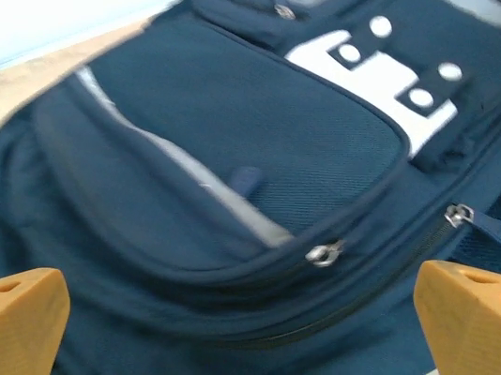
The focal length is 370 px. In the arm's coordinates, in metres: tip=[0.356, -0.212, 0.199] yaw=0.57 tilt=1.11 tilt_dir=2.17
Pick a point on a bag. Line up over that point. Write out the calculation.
Bag: pixel (239, 185)
Where the gripper would land: (250, 342)
Gap right in the picture ≈ -0.003 m
Gap up in the picture ≈ 0.067 m
Picture right, in the arm's axes = (cos(yaw), sin(yaw)) = (cos(0.57), sin(0.57)) = (0.842, 0.540)
Picture up, in the arm's axes = (-sin(yaw), cos(yaw)) = (-0.540, 0.842)
Move = gap right × picture right + gap up × picture up = -0.003 × (0.842, 0.540) + 0.067 × (-0.540, 0.842) = (-0.039, 0.055) m
Goal = tip + move = (0.356, -0.212) + (-0.039, 0.055) = (0.317, -0.157) m
Distance to move = √((-0.039)² + 0.055²) = 0.067 m
Already lined up (within 0.02 m)? 0.067 ≥ 0.02, so no
